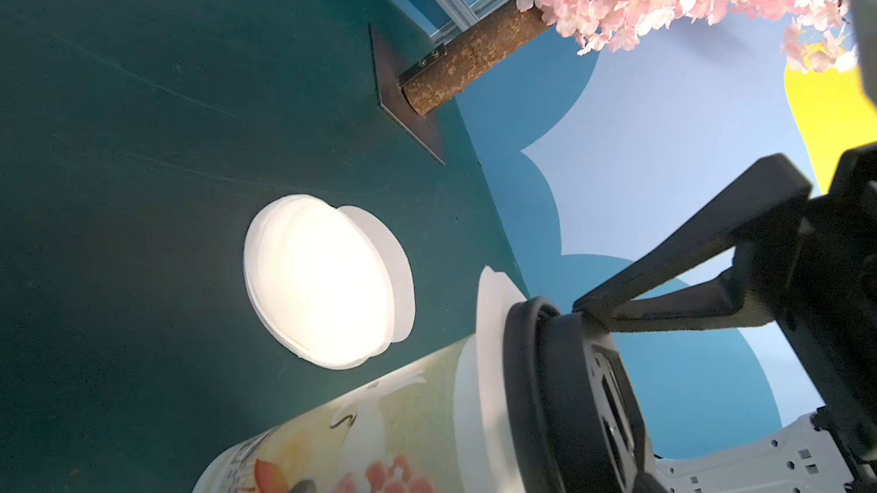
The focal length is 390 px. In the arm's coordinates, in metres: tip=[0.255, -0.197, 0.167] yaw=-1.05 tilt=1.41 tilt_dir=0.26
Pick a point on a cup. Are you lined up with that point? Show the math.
Cup: pixel (358, 455)
Going straight down, the gripper lands at: (476, 475)
Error right in the image ≈ 0.002 m
Error up in the image ≈ 0.014 m
Image right, in the arm's axes = (cos(yaw), sin(yaw)) = (cos(-1.05), sin(-1.05)) = (0.498, -0.867)
Image up, in the arm's axes = (-sin(yaw), cos(yaw)) = (0.867, 0.498)
Move = error right × image right + error up × image up = 0.002 × (0.498, -0.867) + 0.014 × (0.867, 0.498) = (0.013, 0.005) m
New position = tip + move = (0.255, -0.197) + (0.013, 0.005) = (0.268, -0.192) m
Length of the move = √(0.013² + 0.005²) = 0.014 m
Lined up (within 0.02 m)? 0.014 < 0.02, so yes
